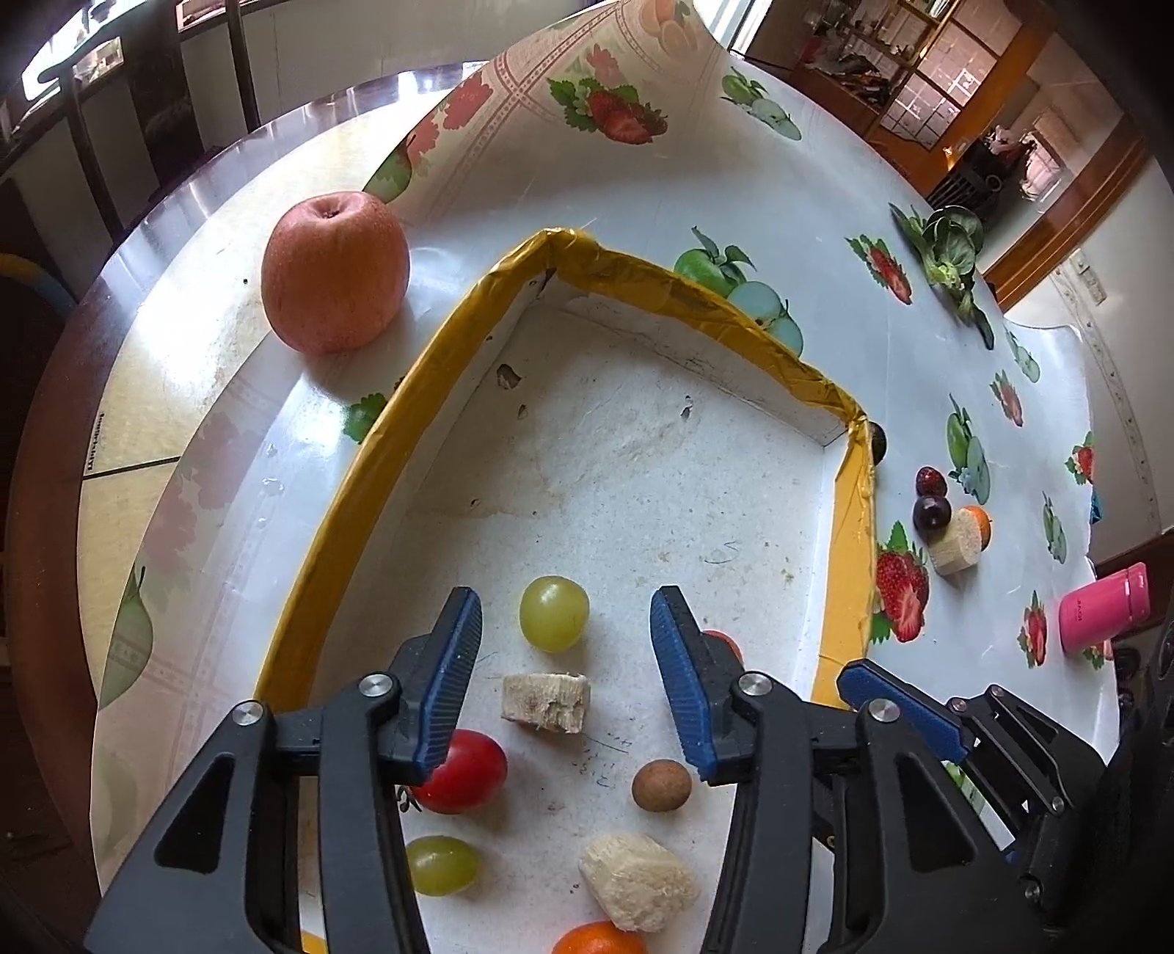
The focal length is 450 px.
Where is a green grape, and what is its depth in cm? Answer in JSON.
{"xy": [556, 607], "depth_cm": 15.0}
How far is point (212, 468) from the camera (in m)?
0.144
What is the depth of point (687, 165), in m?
0.251
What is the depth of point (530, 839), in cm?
12.8
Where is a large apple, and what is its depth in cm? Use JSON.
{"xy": [336, 253], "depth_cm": 14.0}
